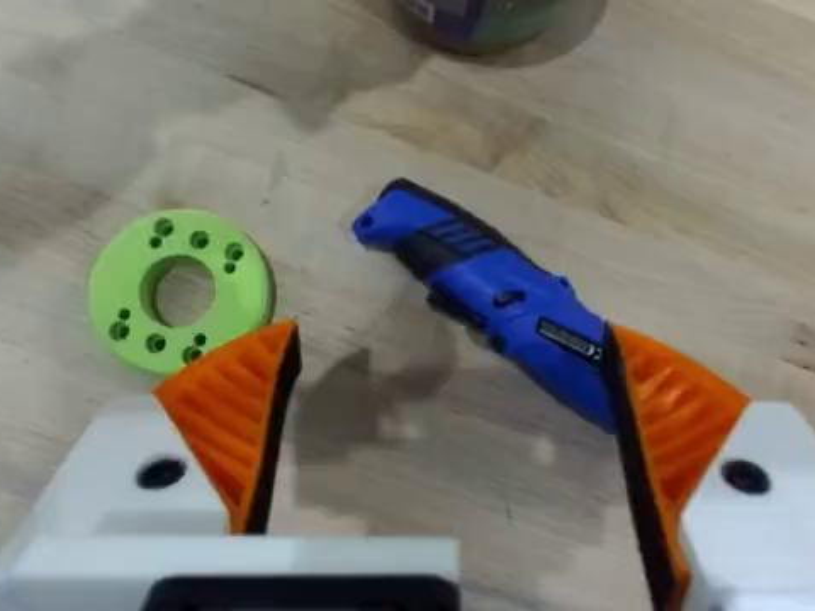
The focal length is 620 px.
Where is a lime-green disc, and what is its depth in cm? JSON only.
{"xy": [170, 236], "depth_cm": 32.6}
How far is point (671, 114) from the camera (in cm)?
38.1
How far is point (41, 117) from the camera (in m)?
0.342
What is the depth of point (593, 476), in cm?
34.9
